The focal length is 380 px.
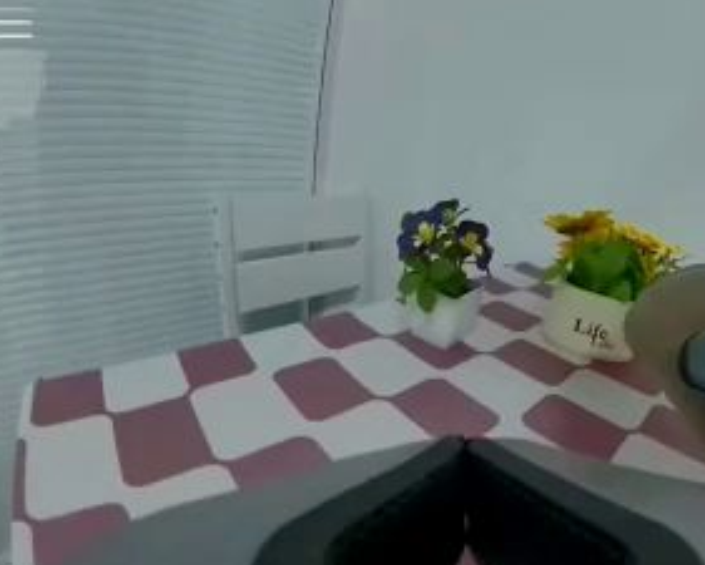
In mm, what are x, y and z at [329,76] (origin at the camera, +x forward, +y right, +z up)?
(778, -66, 444)

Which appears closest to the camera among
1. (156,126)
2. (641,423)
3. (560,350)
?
(641,423)

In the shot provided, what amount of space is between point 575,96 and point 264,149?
628mm

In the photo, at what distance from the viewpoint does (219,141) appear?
2.404 feet

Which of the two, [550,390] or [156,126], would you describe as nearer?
[550,390]

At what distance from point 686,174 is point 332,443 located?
2.065ft

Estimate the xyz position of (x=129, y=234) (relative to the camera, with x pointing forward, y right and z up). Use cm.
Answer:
(70.5, -42.3, 8.3)

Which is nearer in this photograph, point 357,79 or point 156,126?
point 156,126

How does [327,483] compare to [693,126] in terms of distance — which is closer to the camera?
[327,483]

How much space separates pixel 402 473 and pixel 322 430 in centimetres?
21.9

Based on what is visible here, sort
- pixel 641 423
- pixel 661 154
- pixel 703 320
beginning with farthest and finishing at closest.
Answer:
pixel 661 154 > pixel 641 423 > pixel 703 320

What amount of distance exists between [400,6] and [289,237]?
61.3cm

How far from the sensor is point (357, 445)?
0.279m

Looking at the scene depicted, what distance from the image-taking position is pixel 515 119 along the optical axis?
0.671 meters

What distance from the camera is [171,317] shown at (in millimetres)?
801

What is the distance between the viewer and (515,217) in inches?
28.17

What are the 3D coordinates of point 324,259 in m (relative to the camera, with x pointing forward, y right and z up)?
(0.886, -0.064, 0.051)

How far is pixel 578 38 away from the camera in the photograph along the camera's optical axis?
52.7cm

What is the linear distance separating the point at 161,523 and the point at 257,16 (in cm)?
83.5

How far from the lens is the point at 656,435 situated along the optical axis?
0.249 metres

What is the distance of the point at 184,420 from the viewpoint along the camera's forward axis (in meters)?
0.299

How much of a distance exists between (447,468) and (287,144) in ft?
2.649

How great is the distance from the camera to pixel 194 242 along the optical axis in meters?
0.779
